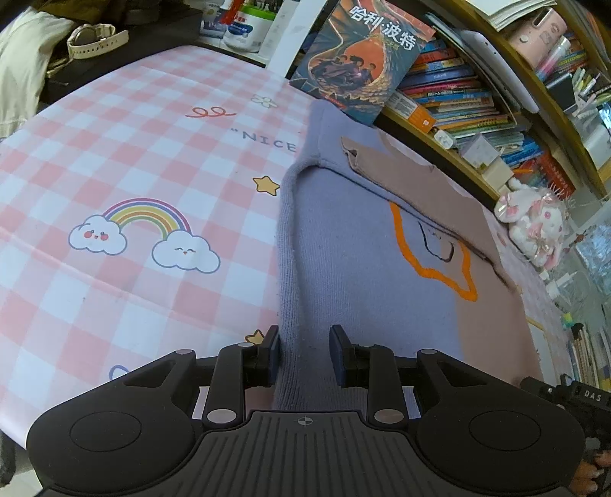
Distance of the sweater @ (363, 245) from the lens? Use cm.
About 25.0 cm
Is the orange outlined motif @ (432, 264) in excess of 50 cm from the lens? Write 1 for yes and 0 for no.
0
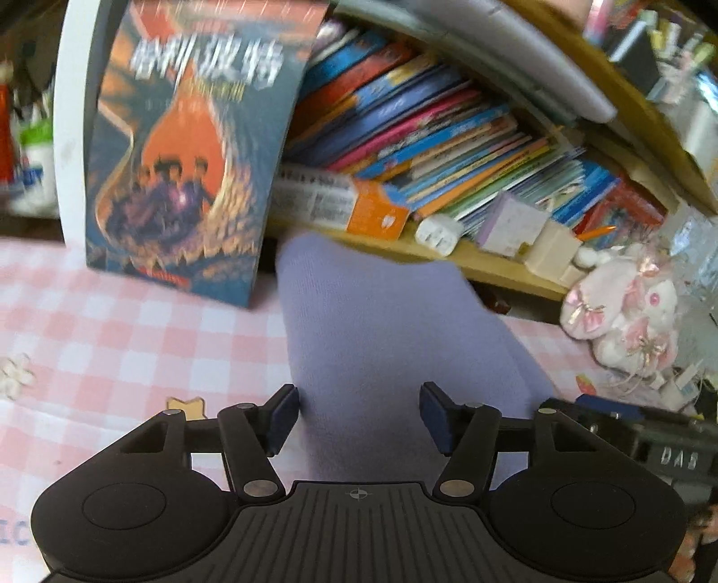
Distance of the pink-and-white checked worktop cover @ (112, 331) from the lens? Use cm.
About 19.6 cm
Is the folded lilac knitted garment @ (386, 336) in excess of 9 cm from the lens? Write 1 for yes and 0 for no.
1
